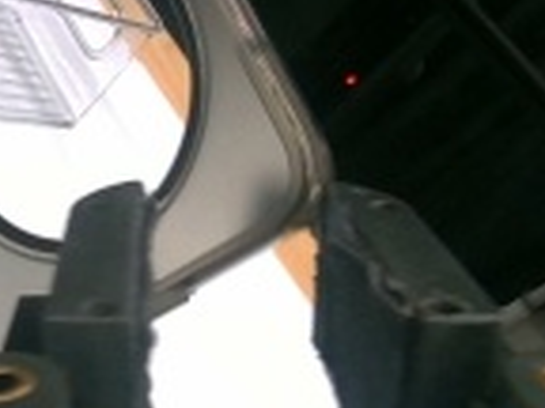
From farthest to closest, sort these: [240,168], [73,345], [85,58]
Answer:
[85,58] → [240,168] → [73,345]

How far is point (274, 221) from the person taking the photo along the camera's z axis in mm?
108

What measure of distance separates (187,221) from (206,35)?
0.026 meters

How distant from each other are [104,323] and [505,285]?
206.7cm

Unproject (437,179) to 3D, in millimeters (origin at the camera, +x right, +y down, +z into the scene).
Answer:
(395, -61, 2095)

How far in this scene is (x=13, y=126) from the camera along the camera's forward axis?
386 millimetres

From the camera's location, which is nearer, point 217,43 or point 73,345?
point 73,345

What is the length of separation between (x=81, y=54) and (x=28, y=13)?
4.2cm

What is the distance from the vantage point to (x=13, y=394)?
2.60 inches

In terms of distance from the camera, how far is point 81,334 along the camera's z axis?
7.2 centimetres

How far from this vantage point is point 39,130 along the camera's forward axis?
40.1 centimetres

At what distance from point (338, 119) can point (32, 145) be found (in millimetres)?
1293

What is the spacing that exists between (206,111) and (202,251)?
0.018 m

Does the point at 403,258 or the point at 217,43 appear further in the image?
the point at 217,43

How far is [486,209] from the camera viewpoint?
2.053 meters

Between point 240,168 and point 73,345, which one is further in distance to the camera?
point 240,168

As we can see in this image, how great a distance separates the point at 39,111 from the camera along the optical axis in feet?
1.329

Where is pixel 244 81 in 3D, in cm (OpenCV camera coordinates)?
(-0.4, -1.6, 10.9)

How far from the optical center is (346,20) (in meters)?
1.581

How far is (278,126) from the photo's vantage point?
0.353 ft

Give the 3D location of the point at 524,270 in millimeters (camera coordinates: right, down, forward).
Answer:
(582, 156, 2034)

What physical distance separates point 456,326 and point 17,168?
324 millimetres

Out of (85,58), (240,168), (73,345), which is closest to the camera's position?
(73,345)
